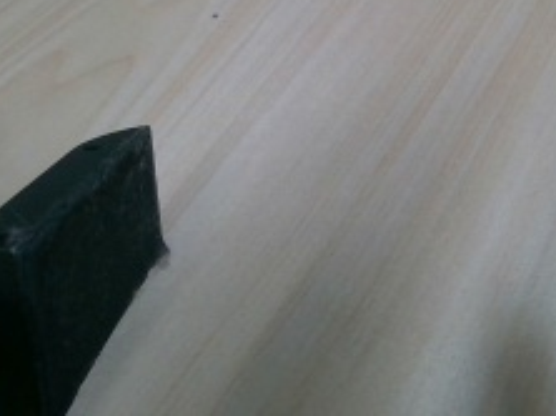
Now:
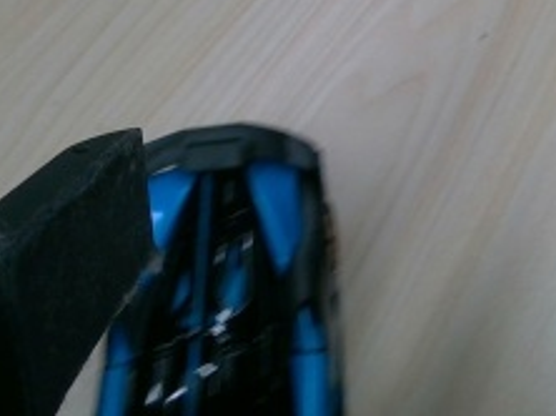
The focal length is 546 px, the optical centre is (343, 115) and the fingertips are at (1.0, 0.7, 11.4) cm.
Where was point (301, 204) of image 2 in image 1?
out of view
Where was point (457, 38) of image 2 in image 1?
[184, 17]
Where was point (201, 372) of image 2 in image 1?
out of view
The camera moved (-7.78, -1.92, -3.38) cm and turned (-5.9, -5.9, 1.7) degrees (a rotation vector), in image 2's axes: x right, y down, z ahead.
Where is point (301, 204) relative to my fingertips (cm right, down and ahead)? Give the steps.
In image 1: out of view, so can't triangulate
Estimated depth ≈ 15.5 cm
Right of the camera = (x - centre x) · depth / focal length = (301 - 343) · 15.5 / 546 = -1.2 cm
Down from the camera = (y - centre y) · depth / focal length = (204 - 115) · 15.5 / 546 = 2.5 cm
Offset = (right, down, depth) - fingertips = (-1.2, 2.5, 15.5) - (1.0, 0.7, 11.4) = (-2.2, 1.8, 4.1) cm
Is that point where the fingertips would close? no
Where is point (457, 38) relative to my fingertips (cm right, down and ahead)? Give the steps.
In image 1: (184, 17)
Lens distortion: small
With the camera's turn undone = (184, 17) rotated by (5.9, 5.9, -1.7) degrees = (237, -35)
Disparity in x = 237 - 457 = -220 px
Pixels from centre = 237 - 343 = -106 px
Depth = (focal length · move right - pixels from centre · move ahead) / disparity = (546 · (-7.78) - (-106) · (-3.38)) / (-220) = (-4247.88 - 358.28) / (-220) = -4606.16 / (-220) = 20.9 cm
Right of the camera = (x - centre x) · depth / focal length = (457 - 343) · 20.9 / 546 = 4.4 cm
Down from the camera = (y - centre y) · depth / focal length = (38 - 115) · 20.9 / 546 = -2.9 cm
Offset = (right, down, depth) - fingertips = (4.4, -2.9, 20.9) - (1.0, 0.7, 11.4) = (3.4, -3.6, 9.5) cm
Is that point where the fingertips would close? no
